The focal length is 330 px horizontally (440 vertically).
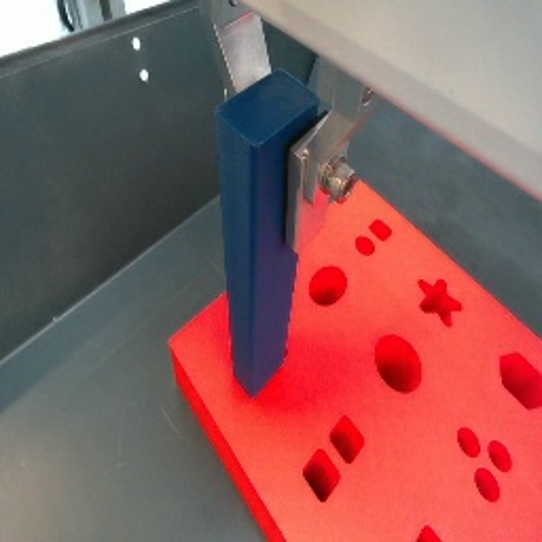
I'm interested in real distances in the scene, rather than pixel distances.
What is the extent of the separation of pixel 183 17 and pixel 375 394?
0.938 feet

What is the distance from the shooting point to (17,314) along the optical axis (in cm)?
26.4

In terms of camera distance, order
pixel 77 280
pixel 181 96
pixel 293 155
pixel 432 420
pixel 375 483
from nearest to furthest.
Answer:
pixel 293 155
pixel 375 483
pixel 432 420
pixel 77 280
pixel 181 96

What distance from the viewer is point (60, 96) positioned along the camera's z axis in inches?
9.59

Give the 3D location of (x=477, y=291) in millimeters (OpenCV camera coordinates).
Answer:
(184, 13, 283)

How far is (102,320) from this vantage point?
292 millimetres

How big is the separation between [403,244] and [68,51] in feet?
0.973

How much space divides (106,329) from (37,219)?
8.6cm

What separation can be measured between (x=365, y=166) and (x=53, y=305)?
0.343m

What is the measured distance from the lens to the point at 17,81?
0.224 metres

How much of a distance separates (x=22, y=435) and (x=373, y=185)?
380 millimetres

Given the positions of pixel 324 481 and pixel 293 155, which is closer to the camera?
pixel 293 155

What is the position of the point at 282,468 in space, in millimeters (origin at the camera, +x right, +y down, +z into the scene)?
(11, 90, 200)

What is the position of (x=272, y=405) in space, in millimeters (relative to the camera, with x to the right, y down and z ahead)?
(5, 67, 219)

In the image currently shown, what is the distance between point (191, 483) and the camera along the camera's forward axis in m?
0.236

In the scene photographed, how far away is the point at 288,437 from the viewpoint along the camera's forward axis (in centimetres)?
21.0

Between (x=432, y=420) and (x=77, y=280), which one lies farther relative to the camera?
(x=77, y=280)

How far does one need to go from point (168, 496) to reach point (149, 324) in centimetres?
11.0

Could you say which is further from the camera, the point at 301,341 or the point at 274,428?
the point at 301,341

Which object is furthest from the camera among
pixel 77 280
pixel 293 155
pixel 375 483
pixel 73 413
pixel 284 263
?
pixel 77 280

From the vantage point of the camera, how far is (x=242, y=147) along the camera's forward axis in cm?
11.5

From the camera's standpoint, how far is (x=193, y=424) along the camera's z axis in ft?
0.840

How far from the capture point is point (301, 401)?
222mm
